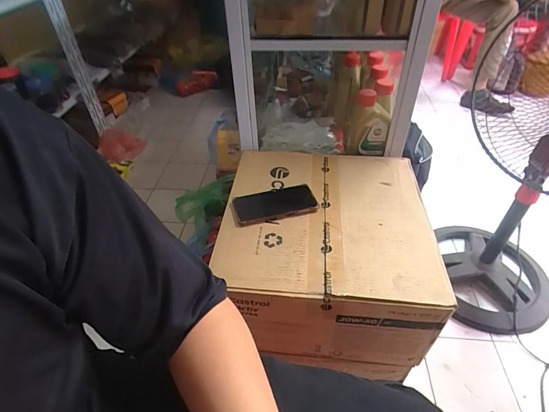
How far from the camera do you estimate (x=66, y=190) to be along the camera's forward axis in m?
0.202

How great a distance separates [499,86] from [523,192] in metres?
1.444

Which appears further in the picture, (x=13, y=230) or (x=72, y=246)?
(x=72, y=246)

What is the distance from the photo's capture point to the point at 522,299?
39.57 inches

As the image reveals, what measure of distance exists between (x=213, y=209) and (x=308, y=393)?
79.1 centimetres

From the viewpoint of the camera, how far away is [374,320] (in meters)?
0.564

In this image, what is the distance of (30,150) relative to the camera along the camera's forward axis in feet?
0.609

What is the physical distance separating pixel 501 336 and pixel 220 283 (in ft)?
3.312

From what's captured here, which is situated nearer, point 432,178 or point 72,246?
point 72,246

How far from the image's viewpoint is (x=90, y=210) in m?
0.219

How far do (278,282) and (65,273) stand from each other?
38.8cm

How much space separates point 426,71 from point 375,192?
2.184 meters

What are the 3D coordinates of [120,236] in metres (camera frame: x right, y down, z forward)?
(-0.111, 0.022, 0.244)

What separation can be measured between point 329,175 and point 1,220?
2.207 ft

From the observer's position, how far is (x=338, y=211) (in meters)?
0.685

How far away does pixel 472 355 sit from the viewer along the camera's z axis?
0.942 m

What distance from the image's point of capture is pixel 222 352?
0.289 meters

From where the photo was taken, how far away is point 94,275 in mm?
221

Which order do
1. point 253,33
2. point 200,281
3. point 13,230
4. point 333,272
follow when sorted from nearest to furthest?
point 13,230, point 200,281, point 333,272, point 253,33

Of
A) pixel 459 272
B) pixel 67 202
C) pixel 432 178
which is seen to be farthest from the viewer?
pixel 432 178

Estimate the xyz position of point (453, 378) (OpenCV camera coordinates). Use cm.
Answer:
(47.2, 45.5, 89.1)

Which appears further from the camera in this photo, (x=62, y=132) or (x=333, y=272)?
(x=333, y=272)

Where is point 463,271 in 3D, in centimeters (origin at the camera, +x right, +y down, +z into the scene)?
(61.1, 21.4, 109.4)
